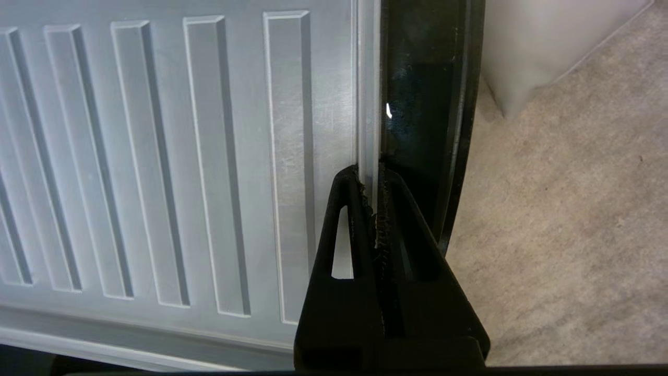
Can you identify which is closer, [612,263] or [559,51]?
[559,51]

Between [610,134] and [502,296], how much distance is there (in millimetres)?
291

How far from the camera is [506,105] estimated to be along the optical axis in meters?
0.43

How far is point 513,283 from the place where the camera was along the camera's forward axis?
0.55 meters

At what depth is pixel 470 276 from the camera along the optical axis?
0.56m

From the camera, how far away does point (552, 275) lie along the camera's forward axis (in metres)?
0.53

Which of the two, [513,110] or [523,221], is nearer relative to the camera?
[513,110]

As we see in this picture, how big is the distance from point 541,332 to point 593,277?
0.406ft

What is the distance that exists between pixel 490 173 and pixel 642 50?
0.24 meters

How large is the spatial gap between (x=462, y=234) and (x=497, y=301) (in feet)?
0.44

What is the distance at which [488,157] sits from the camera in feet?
1.66

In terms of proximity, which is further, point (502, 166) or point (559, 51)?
point (502, 166)

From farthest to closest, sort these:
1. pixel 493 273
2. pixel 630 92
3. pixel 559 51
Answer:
1. pixel 493 273
2. pixel 630 92
3. pixel 559 51

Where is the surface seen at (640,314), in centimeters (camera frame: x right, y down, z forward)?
(47.4, 19.6, 51.8)

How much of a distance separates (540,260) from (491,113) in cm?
24.7

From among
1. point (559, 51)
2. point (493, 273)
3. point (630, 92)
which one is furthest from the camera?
point (493, 273)

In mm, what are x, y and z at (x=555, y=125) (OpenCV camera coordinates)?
(311, -90, 473)

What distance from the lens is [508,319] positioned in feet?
1.86

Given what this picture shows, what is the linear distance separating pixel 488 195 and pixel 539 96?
6.16 inches

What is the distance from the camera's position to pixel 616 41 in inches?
16.97

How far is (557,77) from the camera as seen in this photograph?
400 mm

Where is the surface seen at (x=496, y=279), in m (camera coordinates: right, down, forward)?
(0.264, 0.149, 0.552)

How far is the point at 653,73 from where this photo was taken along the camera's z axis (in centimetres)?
43.3
